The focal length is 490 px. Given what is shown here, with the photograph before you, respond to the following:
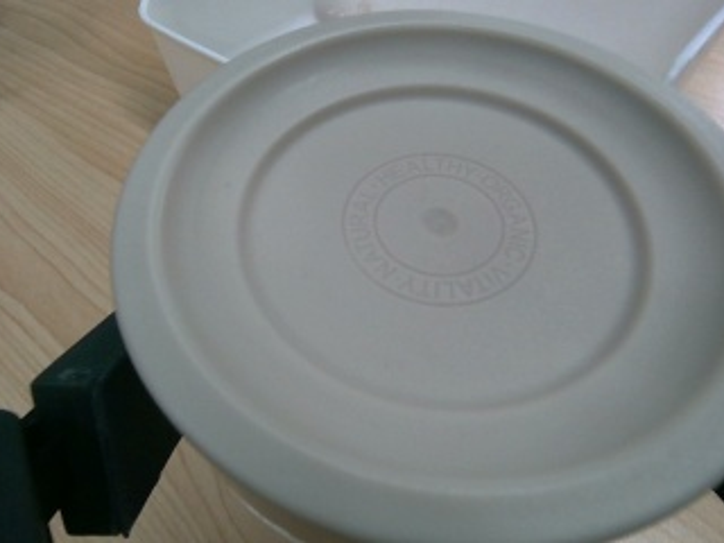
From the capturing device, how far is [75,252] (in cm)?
20.5

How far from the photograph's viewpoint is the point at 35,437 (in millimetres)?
69

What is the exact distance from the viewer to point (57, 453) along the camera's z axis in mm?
70

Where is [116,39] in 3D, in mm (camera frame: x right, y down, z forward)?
(-155, -147, 312)

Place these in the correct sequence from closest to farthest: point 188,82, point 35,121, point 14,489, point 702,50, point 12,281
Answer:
point 14,489 → point 702,50 → point 12,281 → point 188,82 → point 35,121

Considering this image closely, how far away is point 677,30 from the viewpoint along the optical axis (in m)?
0.204

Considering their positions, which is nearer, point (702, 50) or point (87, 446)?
point (87, 446)

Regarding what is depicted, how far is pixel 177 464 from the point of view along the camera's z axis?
15.1cm

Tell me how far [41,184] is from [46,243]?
1.57 inches

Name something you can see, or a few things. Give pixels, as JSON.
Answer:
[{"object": "lid", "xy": [455, 265]}, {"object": "bin", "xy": [682, 35]}]

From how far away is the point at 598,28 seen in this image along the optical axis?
0.737 feet

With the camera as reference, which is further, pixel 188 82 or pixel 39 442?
pixel 188 82

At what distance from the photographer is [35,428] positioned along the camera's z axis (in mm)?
69

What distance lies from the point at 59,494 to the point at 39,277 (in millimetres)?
154

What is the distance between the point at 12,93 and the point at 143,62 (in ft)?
0.238

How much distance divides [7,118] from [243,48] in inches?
5.17

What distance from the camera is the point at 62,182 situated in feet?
0.757

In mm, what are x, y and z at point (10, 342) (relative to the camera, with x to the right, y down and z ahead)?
(-128, 26, 179)
